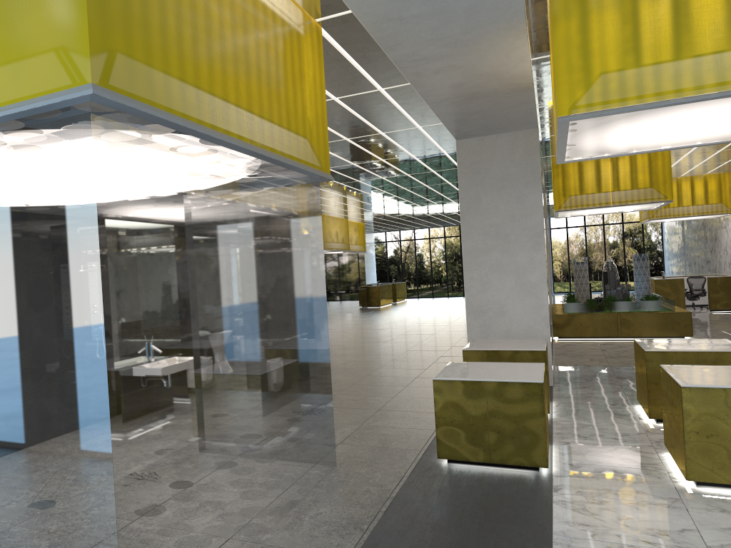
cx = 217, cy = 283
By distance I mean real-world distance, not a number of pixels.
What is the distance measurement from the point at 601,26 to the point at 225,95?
4.20 m

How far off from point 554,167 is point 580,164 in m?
0.70

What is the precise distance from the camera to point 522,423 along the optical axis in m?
7.49

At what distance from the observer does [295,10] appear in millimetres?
7391

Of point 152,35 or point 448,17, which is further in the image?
point 448,17

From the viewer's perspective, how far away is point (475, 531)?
598cm

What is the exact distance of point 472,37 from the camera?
24.2 ft

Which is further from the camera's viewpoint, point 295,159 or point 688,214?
point 688,214

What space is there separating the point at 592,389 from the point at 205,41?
11.0 meters

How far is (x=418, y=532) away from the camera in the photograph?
6.02m

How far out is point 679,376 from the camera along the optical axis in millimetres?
7202

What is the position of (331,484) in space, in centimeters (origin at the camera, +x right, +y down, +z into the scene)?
(140, 249, 751)

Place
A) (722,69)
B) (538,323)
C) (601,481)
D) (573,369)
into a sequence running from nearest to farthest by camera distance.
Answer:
(722,69), (601,481), (538,323), (573,369)

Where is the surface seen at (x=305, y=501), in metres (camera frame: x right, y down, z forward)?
(1.00, 2.51, 6.99)

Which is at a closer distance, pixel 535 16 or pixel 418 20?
pixel 418 20

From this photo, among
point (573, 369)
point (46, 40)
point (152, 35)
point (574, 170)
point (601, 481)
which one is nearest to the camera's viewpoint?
point (46, 40)

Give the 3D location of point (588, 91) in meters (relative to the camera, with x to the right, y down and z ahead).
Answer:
(3.98, -2.05, 6.52)

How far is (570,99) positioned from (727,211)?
2617cm

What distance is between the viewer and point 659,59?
245 inches

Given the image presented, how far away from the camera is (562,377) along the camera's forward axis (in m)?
13.5

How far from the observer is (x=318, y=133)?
7.90 meters

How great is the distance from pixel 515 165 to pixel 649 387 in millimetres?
5390

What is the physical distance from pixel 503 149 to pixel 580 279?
1106 cm
